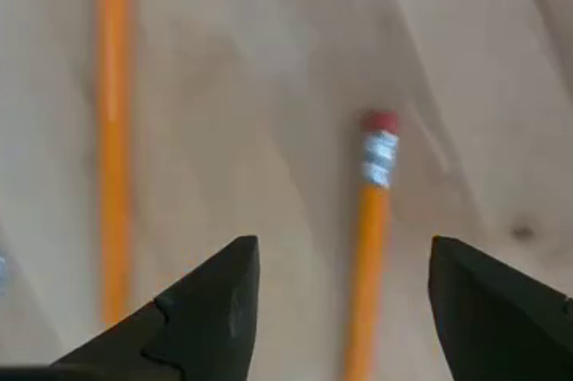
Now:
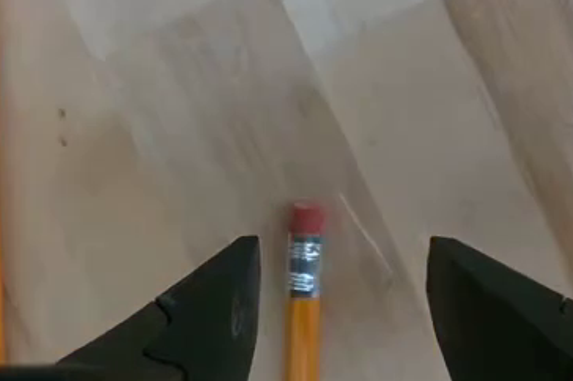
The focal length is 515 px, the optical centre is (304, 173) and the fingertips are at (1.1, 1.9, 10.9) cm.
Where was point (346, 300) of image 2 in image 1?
[411, 192]
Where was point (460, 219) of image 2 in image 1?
[510, 129]
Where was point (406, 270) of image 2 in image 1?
[463, 169]
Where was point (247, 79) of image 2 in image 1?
[340, 5]
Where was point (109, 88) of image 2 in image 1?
[222, 9]
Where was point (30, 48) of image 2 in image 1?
out of view
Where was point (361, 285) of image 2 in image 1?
[424, 178]
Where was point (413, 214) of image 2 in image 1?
[471, 122]
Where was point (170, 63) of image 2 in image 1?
out of view
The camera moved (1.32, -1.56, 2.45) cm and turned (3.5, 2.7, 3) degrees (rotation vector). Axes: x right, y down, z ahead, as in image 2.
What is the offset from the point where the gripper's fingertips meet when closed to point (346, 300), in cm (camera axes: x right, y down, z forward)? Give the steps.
Match in image 1: (411, 192)
Lens distortion: small
Without the rotation = (411, 192) rotated by (-3.5, -2.7, -3) degrees = (388, 218)
Shift in y = 218 - 300 = -82 px
Pixels from centre = 218 - 173 = 45 px
Depth = (focal length · move down - pixels from centre · move ahead) / shift = (515 · (-1.56) - 45 · 2.45) / (-82) = (-803.4 - 110.25) / (-82) = -913.65 / (-82) = 11.1 cm
Right of the camera = (x - centre x) · depth / focal length = (346 - 304) · 11.1 / 515 = 0.9 cm
Down from the camera = (y - centre y) · depth / focal length = (300 - 173) · 11.1 / 515 = 2.7 cm
From the fingertips = (right, down, depth) - fingertips = (0.9, 2.7, 11.1) - (1.1, 1.9, 10.9) = (-0.2, 0.8, 0.2) cm
Between the fingers? yes
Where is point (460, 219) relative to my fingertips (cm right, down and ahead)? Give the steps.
Match in image 1: (510, 129)
Lens distortion: small
Without the rotation = (510, 129) rotated by (-3.5, -2.7, -3) degrees = (480, 151)
Shift in y = 151 - 219 = -68 px
Pixels from centre = 151 - 173 = -22 px
Depth = (focal length · move down - pixels from centre · move ahead) / shift = (515 · (-1.56) - (-22) · 2.45) / (-68) = (-803.4 - (-53.9)) / (-68) = -749.5 / (-68) = 11.0 cm
Right of the camera = (x - centre x) · depth / focal length = (460 - 304) · 11.0 / 515 = 3.3 cm
Down from the camera = (y - centre y) · depth / focal length = (219 - 173) · 11.0 / 515 = 1.0 cm
From the fingertips = (right, down, depth) - fingertips = (3.3, 1.0, 11.0) - (1.1, 1.9, 10.9) = (2.2, -0.9, 0.1) cm
Between the fingers? maybe
